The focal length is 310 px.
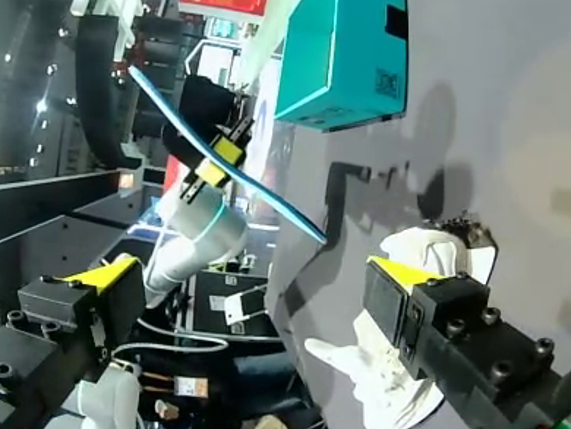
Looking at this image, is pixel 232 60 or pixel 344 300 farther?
pixel 232 60

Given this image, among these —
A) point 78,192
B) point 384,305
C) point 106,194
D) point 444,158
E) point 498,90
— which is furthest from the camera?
point 106,194

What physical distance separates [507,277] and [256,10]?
7.417 meters

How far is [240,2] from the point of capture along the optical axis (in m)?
5.817

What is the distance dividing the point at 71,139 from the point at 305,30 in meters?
7.766

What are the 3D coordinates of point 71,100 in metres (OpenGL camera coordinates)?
(-5.161, 2.542, -5.803)

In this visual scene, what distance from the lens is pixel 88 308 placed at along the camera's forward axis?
0.073 m

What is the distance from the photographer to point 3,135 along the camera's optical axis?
404.5 cm

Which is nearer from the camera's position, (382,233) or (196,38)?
(382,233)

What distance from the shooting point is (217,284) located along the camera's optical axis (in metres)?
2.801

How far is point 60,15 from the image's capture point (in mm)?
4278

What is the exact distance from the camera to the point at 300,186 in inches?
36.99

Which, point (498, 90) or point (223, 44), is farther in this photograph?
point (223, 44)

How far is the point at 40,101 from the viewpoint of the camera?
4.799 m

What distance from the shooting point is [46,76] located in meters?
4.691

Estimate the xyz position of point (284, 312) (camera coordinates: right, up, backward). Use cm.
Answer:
(0.2, -30.1, -91.8)

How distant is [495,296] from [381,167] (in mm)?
315

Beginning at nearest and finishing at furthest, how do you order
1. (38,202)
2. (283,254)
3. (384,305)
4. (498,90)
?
(384,305), (498,90), (283,254), (38,202)

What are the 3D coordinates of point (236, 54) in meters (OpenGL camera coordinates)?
(-1.177, 3.908, -6.862)

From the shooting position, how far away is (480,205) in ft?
1.004

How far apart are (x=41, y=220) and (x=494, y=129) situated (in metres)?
8.297

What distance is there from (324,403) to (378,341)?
1.297 feet

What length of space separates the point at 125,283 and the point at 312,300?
2.221ft
